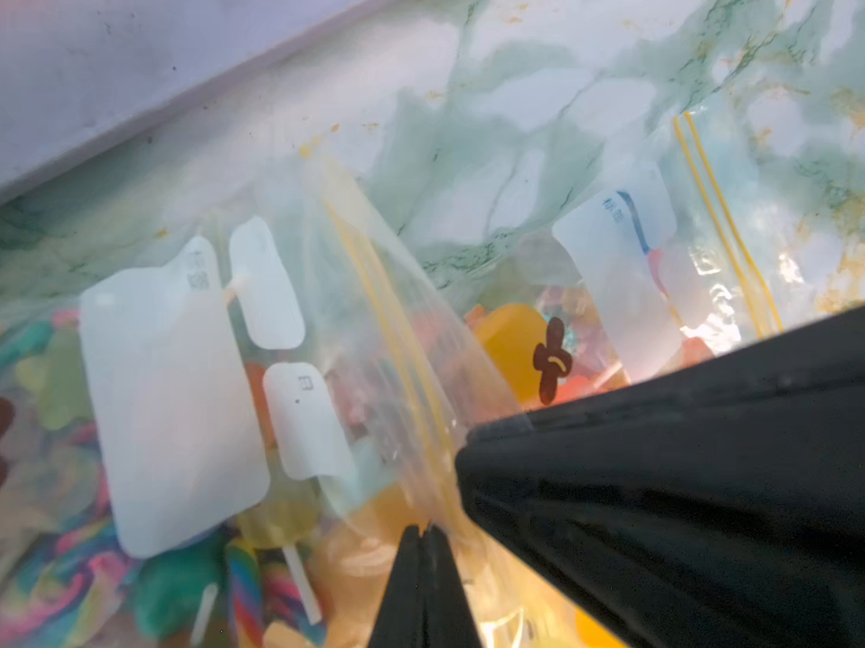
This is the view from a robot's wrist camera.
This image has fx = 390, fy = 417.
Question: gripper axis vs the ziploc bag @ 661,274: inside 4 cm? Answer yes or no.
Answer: No.

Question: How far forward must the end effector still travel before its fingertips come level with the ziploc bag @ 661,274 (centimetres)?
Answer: ~6.6 cm.

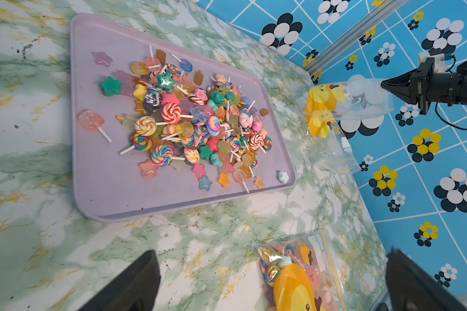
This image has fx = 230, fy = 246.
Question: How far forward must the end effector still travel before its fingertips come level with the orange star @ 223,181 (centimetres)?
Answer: ~23.4 cm.

